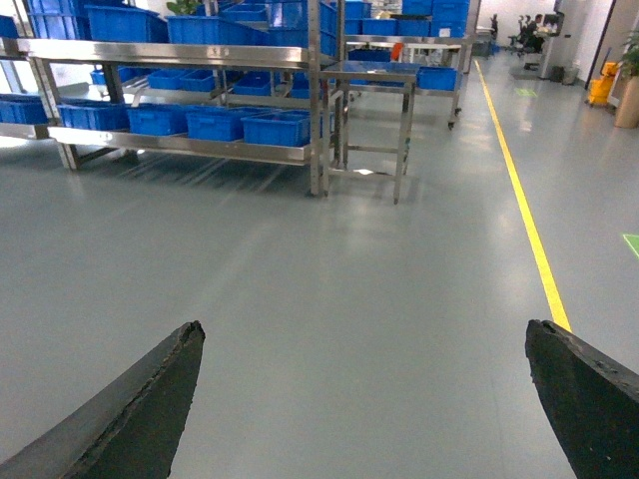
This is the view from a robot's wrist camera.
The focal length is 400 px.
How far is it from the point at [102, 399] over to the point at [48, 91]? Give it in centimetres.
339

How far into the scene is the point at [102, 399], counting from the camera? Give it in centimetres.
7

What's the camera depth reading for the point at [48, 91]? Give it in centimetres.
271

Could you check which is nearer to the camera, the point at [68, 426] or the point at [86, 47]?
point at [68, 426]

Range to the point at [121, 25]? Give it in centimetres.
233

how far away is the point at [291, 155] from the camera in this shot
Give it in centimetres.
241

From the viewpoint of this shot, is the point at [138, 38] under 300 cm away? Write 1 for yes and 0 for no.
1

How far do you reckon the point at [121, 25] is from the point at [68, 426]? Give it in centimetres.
287

